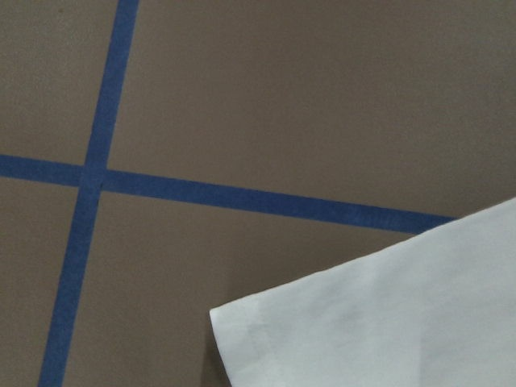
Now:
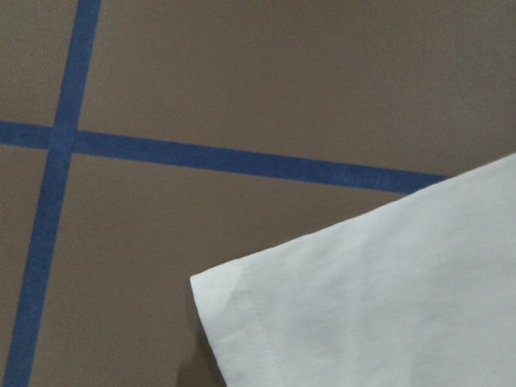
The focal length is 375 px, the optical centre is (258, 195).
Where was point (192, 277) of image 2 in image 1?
[211, 311]
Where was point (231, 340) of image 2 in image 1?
[247, 371]
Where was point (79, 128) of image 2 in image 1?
[108, 167]
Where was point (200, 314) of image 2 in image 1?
[218, 346]
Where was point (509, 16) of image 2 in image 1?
[514, 65]
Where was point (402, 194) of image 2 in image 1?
[411, 235]
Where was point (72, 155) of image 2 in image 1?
[101, 192]
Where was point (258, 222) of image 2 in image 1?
[274, 258]
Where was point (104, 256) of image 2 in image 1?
[129, 289]
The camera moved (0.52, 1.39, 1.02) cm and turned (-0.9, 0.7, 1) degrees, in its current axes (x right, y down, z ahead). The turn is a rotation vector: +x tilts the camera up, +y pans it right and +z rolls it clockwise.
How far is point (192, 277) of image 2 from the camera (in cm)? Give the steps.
Match in image 1: (211, 311)
Lens distortion: small
With the camera's turn undone = (211, 311) rotated by (0.9, -0.7, -1) degrees = (209, 306)
Disparity in y = 306 - 277 = 29 px
Pixels from centre = 306 - 195 = 111 px
Depth = (focal length · move down - pixels from centre · move ahead) / disparity = (375 · 1.39 - 111 · 1.02) / 29 = (521.25 - 113.22) / 29 = 408.03 / 29 = 14.1 cm
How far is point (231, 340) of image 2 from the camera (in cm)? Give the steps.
Match in image 1: (247, 371)
Lens distortion: small
With the camera's turn undone = (247, 371) rotated by (0.9, -0.7, -1) degrees = (246, 364)
Disparity in y = 364 - 340 = 24 px
Pixels from centre = 364 - 195 = 169 px
Depth = (focal length · move down - pixels from centre · move ahead) / disparity = (375 · 1.39 - 169 · 1.02) / 24 = (521.25 - 172.38) / 24 = 348.87 / 24 = 14.5 cm
